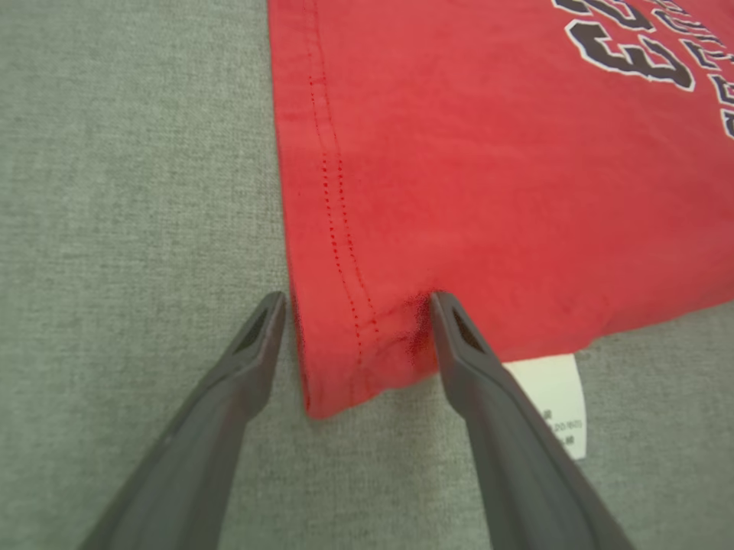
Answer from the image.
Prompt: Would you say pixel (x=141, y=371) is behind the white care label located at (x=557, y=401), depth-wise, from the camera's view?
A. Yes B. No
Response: B

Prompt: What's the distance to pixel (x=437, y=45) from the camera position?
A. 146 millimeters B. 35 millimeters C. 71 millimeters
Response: A

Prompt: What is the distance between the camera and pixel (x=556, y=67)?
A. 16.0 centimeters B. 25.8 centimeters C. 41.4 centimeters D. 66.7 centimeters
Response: A

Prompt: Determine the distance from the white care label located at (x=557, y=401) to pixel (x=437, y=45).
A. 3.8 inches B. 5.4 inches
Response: B

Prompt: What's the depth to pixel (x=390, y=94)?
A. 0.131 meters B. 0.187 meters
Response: A

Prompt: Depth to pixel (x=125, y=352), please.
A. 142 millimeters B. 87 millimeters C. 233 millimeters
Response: B

